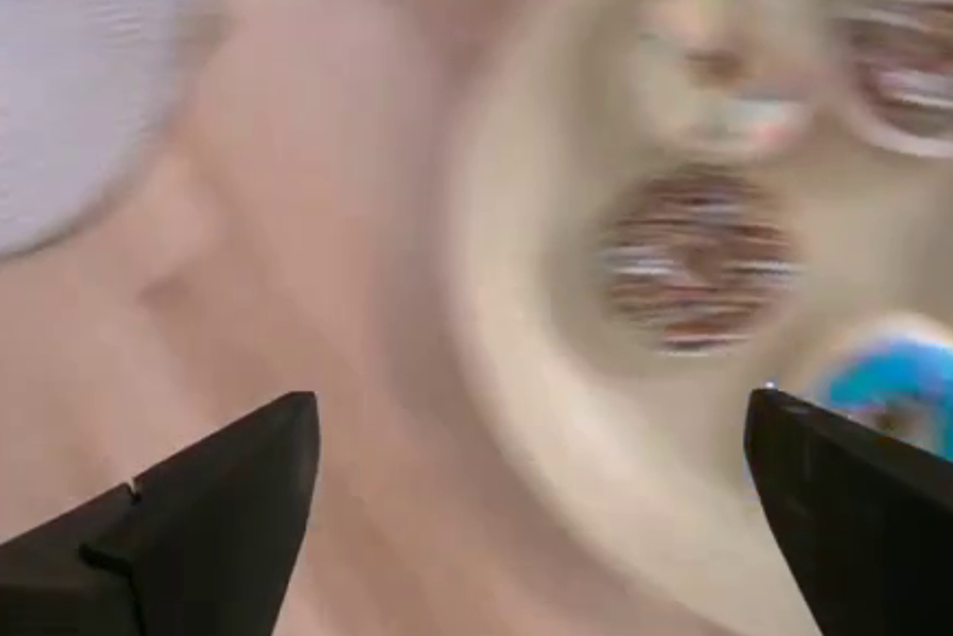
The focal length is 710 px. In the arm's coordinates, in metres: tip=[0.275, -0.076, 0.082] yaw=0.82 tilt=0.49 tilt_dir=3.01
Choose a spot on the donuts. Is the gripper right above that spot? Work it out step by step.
Donuts: pixel (698, 254)
Where the gripper would land: (617, 374)
Error right in the image ≈ 0.022 m
Error up in the image ≈ 0.033 m
Image right, in the arm's axes = (cos(yaw), sin(yaw)) = (cos(0.82), sin(0.82)) = (0.682, 0.731)
Image up, in the arm's axes = (-sin(yaw), cos(yaw)) = (-0.731, 0.682)
Move = error right × image right + error up × image up = 0.022 × (0.682, 0.731) + 0.033 × (-0.731, 0.682) = (-0.009, 0.039) m
Target = tip + move = (0.275, -0.076) + (-0.009, 0.039) = (0.266, -0.037) m
Distance to move = √((-0.009)² + 0.039²) = 0.040 m
Lined up (within 0.02 m)? 0.040 ≥ 0.02, so no
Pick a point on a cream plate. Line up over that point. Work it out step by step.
Cream plate: pixel (540, 350)
Where the gripper would land: (617, 374)
Error right in the image ≈ -0.020 m
Error up in the image ≈ 0.007 m
Image right, in the arm's axes = (cos(yaw), sin(yaw)) = (cos(0.82), sin(0.82)) = (0.682, 0.731)
Image up, in the arm's axes = (-sin(yaw), cos(yaw)) = (-0.731, 0.682)
Move = error right × image right + error up × image up = -0.020 × (0.682, 0.731) + 0.007 × (-0.731, 0.682) = (-0.019, -0.010) m
Target = tip + move = (0.275, -0.076) + (-0.019, -0.010) = (0.256, -0.086) m
Distance to move = √((-0.019)² + (-0.010)²) = 0.021 m
Lined up to begin with (within 0.02 m)? 0.021 ≥ 0.02, so no
